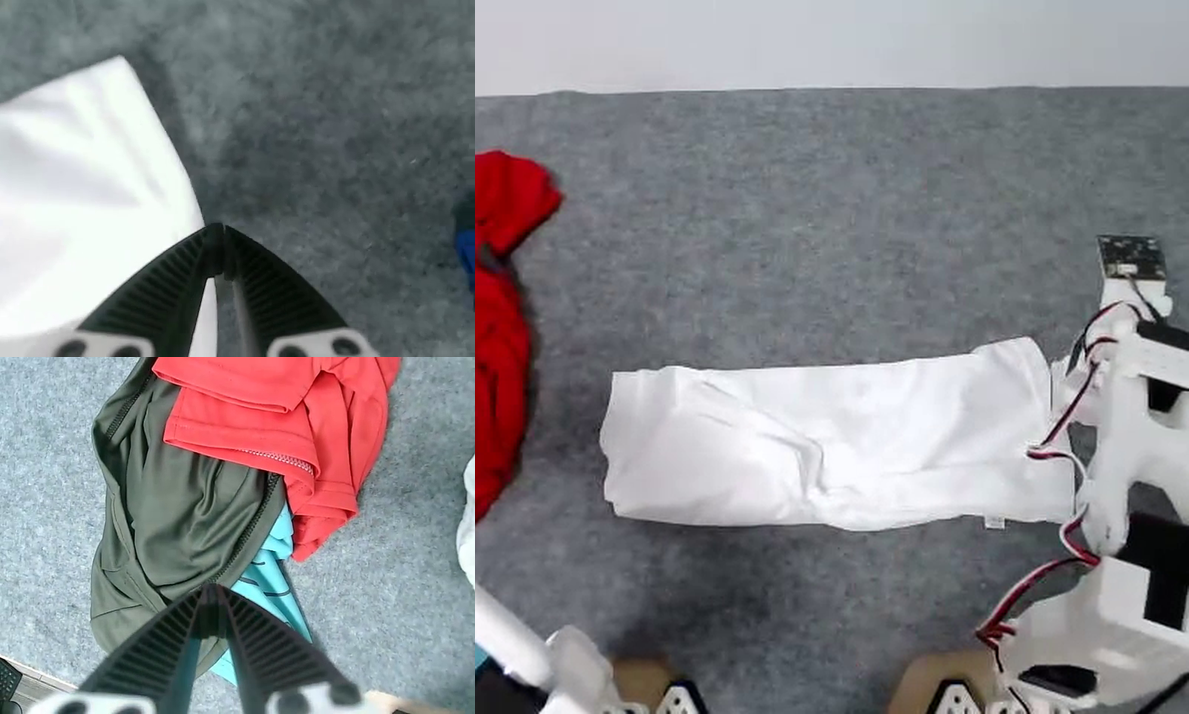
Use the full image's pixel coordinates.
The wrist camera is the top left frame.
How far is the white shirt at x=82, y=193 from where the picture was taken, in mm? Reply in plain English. The camera's distance to the white shirt at x=82, y=193 comes out to 122 mm.
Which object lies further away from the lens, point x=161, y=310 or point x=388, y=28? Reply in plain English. Comparing point x=388, y=28 and point x=161, y=310, the more distant object is point x=388, y=28.
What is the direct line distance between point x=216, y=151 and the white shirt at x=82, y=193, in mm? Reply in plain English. The actual distance between point x=216, y=151 and the white shirt at x=82, y=193 is close to 51 mm.
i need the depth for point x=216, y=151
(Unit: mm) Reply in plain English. The range from the camera to point x=216, y=151 is 129 mm.
